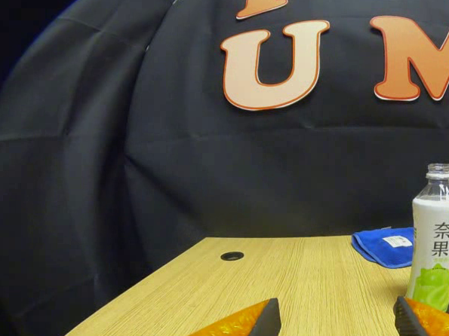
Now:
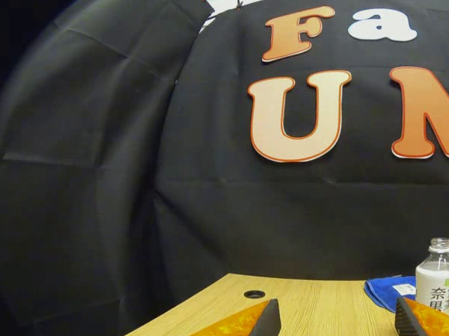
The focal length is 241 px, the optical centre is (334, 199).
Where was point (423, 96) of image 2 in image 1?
[406, 42]
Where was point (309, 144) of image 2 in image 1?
[285, 89]
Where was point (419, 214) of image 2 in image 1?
[406, 161]
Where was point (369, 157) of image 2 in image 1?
[350, 100]
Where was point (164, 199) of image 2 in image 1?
[135, 162]
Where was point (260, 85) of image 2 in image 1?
[234, 40]
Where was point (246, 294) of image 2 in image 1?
[223, 257]
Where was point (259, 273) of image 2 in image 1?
[239, 235]
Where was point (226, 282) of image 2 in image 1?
[202, 246]
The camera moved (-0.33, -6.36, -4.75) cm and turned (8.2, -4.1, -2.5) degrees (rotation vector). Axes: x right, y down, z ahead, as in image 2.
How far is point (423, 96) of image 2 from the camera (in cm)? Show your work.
Same point in image 1: (406, 42)
Lens distortion: too large to triangulate
Depth ≈ 58.9 cm
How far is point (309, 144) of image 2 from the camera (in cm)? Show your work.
Same point in image 1: (285, 89)
Lens distortion: too large to triangulate
Depth ≈ 62.7 cm
